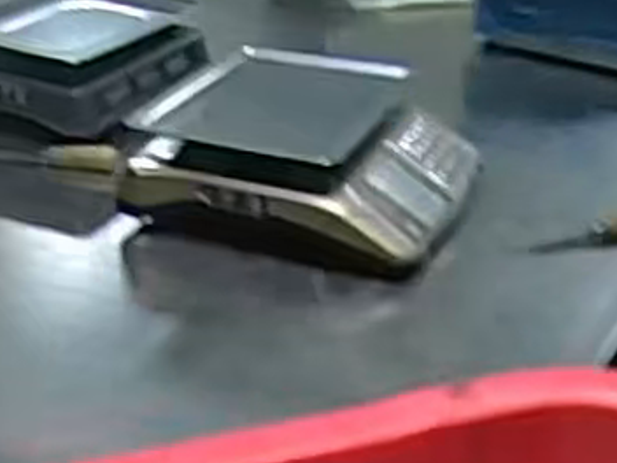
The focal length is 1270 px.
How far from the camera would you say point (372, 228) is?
1296mm

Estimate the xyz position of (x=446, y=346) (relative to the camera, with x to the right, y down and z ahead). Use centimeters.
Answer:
(13.3, 11.1, 122.3)

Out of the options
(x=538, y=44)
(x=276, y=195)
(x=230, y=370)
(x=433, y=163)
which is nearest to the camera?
(x=230, y=370)

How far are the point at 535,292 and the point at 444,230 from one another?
0.383ft

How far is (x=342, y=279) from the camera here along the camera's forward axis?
134.9cm

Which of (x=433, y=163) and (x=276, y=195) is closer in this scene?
(x=276, y=195)

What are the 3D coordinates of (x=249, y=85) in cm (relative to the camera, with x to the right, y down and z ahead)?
(-7.0, -17.3, 152.1)

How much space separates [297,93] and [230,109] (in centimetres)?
8.3

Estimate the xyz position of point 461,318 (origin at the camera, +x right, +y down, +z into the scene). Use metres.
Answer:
(0.154, 0.087, 1.272)

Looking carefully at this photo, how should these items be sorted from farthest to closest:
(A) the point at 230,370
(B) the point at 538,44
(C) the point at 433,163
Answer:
(B) the point at 538,44 → (C) the point at 433,163 → (A) the point at 230,370

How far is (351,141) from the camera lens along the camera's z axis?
133.0 centimetres

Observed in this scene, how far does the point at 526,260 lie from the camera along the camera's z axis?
1.381 m

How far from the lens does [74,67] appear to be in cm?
161.0

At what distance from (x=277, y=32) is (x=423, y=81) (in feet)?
0.933

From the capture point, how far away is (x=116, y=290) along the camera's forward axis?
4.412 feet

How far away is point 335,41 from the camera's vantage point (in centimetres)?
223.6

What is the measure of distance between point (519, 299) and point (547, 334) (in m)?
0.085

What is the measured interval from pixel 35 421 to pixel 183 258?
36.2cm

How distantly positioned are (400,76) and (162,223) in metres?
0.331

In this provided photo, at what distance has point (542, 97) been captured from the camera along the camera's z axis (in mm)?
1914

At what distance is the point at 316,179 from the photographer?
1.315m

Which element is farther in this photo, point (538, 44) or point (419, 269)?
point (538, 44)
